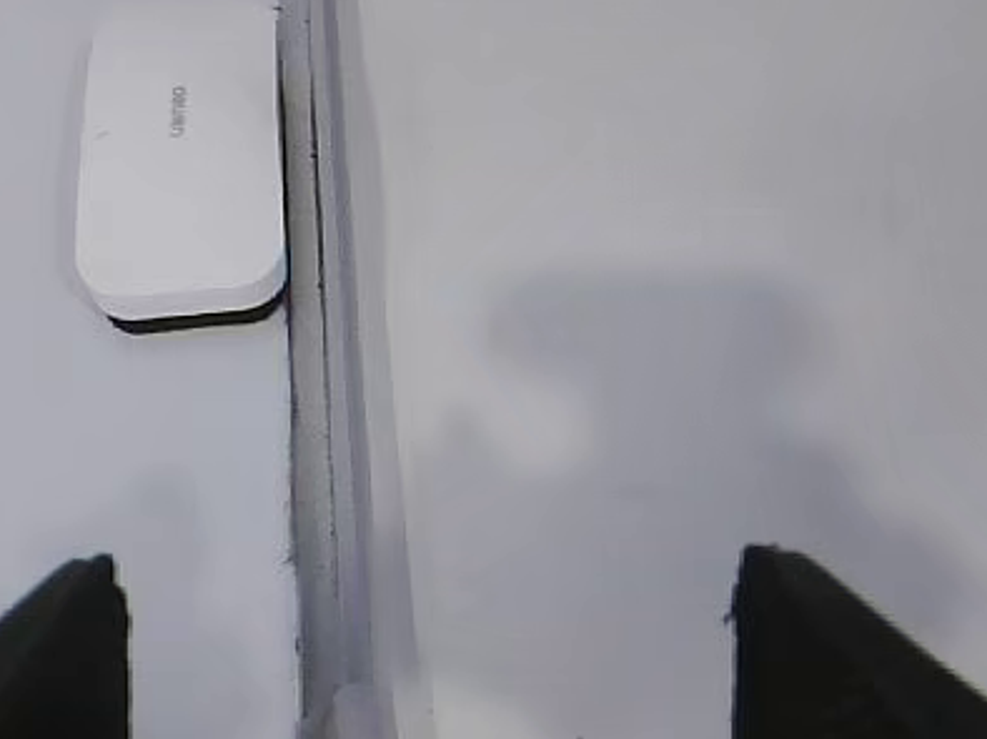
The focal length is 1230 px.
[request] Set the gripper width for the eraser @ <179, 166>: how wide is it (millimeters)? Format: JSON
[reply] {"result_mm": 63}
